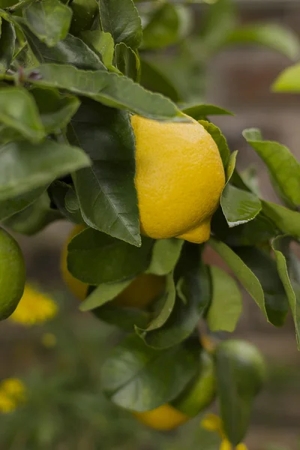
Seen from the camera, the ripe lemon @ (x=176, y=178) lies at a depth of 0.548 meters.
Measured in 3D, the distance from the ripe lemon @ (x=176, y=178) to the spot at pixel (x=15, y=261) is 0.130 meters.
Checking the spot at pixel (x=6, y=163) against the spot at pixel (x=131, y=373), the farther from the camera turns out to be the spot at pixel (x=131, y=373).
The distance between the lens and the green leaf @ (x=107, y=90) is 0.480 meters.
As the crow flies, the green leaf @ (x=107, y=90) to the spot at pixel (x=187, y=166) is 0.092 meters.
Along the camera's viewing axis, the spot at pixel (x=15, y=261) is 0.579 meters out.
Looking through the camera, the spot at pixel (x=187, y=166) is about 0.547 meters away.
